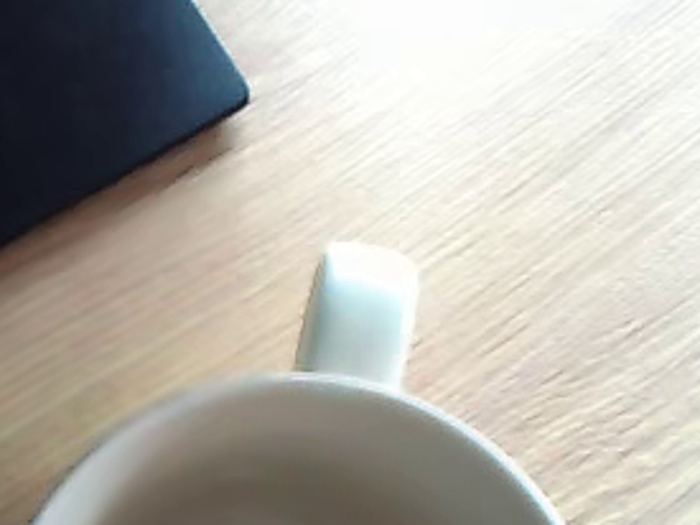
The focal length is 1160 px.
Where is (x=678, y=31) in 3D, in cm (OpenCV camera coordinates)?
(7.2, -5.0, 27.4)

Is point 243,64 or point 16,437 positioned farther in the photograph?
point 243,64

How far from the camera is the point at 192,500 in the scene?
0.199 metres

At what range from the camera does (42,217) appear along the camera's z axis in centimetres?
23.4

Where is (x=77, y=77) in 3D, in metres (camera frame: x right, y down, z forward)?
(-0.057, -0.039, 0.243)

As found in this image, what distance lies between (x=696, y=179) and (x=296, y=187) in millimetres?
87

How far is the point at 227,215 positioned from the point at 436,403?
59 mm

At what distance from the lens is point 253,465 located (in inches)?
7.23

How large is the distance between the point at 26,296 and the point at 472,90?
106 millimetres

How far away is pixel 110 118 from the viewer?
0.241 m

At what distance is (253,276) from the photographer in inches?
9.56

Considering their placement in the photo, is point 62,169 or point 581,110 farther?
point 581,110

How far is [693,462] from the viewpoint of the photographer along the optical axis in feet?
0.800

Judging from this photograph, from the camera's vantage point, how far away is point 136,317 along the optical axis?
237 millimetres

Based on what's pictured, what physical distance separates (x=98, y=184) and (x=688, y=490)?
0.136 meters

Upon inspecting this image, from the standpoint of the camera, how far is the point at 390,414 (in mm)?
160

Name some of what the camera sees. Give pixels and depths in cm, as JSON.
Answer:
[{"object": "white handle", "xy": [357, 312], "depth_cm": 17.1}]
